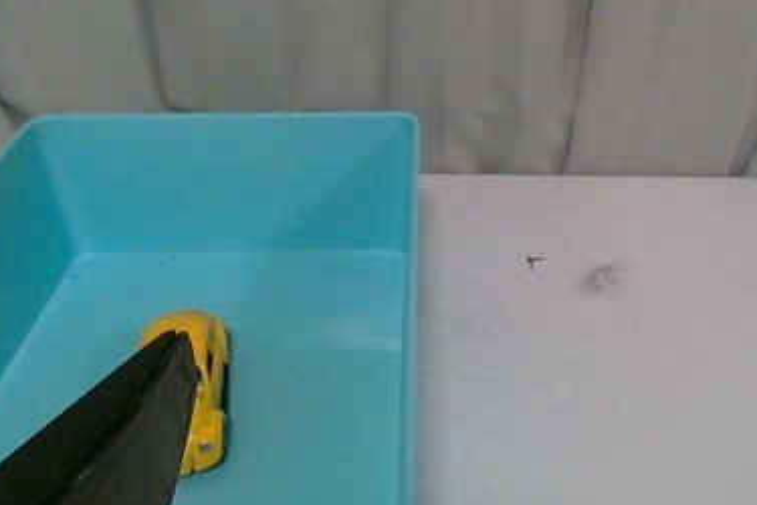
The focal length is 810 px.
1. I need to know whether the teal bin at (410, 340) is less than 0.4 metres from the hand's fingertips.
Yes
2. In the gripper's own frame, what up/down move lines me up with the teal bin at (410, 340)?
Down by 0.163 metres
